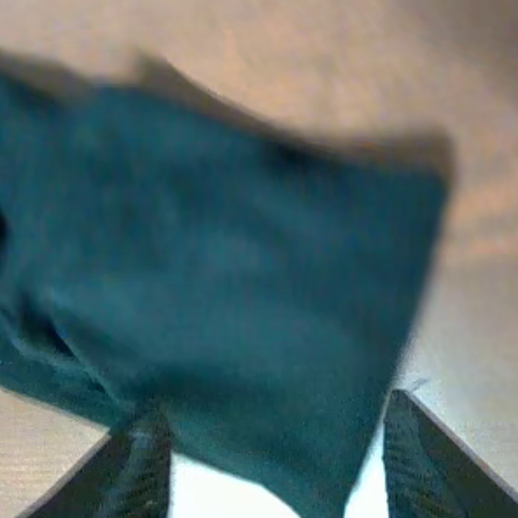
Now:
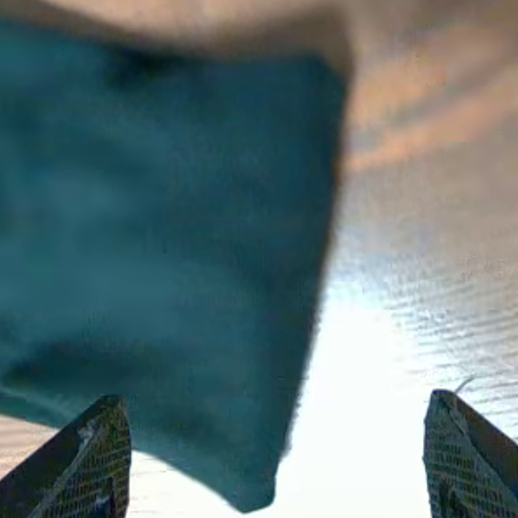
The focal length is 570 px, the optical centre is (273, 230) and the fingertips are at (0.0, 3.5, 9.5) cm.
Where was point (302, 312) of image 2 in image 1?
[388, 369]
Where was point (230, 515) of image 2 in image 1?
out of view
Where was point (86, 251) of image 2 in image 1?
[221, 297]
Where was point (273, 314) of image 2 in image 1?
[368, 368]
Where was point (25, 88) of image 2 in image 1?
[190, 161]
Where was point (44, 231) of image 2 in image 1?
[188, 276]
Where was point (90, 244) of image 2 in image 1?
[226, 292]
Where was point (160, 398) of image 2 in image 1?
[258, 426]
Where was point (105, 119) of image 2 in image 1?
[254, 196]
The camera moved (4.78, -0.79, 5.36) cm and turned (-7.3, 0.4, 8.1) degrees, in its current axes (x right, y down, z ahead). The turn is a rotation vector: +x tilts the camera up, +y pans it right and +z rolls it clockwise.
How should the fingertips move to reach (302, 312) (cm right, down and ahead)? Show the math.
Same point in image 1: (388, 369)
Lens distortion: small
With the camera's turn undone = (388, 369) rotated by (7.3, -0.4, -8.1) degrees = (395, 277)
Parallax in x = 395 - 302 = 93 px
Pixels from centre = 395 - 273 = 122 px
Depth = (focal length * move right - pixels from centre * move ahead) / parallax = (570 * 4.78 - 122 * 5.36) / 93 = (2724.6 - 653.92) / 93 = 2070.68 / 93 = 22.3 cm
Right of the camera = (x - centre x) * depth / focal length = (302 - 273) * 22.3 / 570 = 1.1 cm
Down from the camera = (y - centre y) * depth / focal length = (312 - 230) * 22.3 / 570 = 3.2 cm
From the fingertips = (right, down, depth) - fingertips = (1.1, 3.2, 22.3) - (0.0, 3.5, 9.5) = (1.1, -0.3, 12.8) cm
If I closed now, would that point be between the fingertips? no
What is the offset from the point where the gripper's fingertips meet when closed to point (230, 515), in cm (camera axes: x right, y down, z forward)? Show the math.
Same point in image 1: out of view, so can't triangulate
Estimated depth ~ 24.8 cm
Right of the camera = (x - centre x) * depth / focal length = (230 - 273) * 24.8 / 570 = -1.9 cm
Down from the camera = (y - centre y) * depth / focal length = (515 - 230) * 24.8 / 570 = 12.4 cm
From the fingertips = (right, down, depth) - fingertips = (-1.9, 12.4, 24.8) - (0.0, 3.5, 9.5) = (-1.9, 8.9, 15.3) cm
If I closed now, would that point be between the fingertips? no
